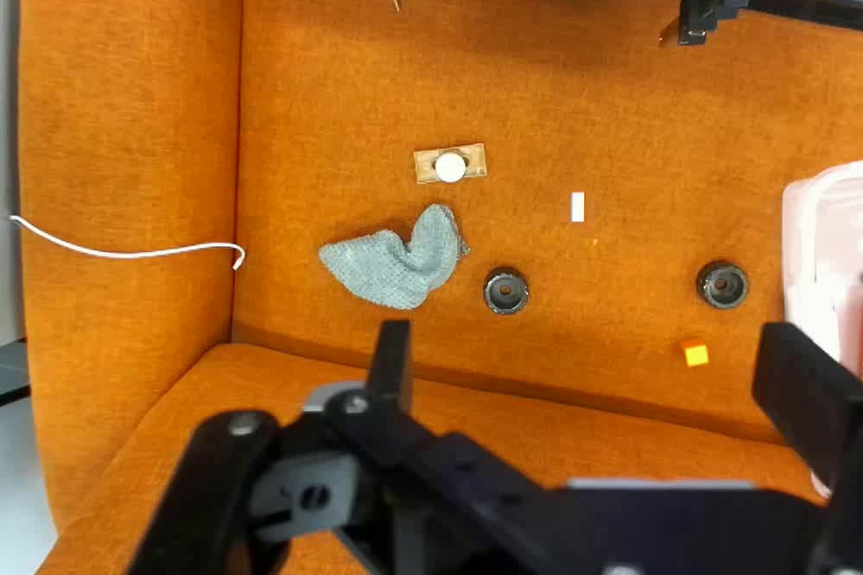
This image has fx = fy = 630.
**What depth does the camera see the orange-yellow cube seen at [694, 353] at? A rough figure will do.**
around 83 centimeters

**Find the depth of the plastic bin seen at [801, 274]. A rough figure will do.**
around 73 centimeters

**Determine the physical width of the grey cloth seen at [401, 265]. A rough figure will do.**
around 11 centimeters

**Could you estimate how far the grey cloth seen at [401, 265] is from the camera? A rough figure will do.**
around 80 centimeters

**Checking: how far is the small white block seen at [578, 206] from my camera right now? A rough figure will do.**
around 83 centimeters

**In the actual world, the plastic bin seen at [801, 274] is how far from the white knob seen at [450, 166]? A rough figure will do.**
around 44 centimeters

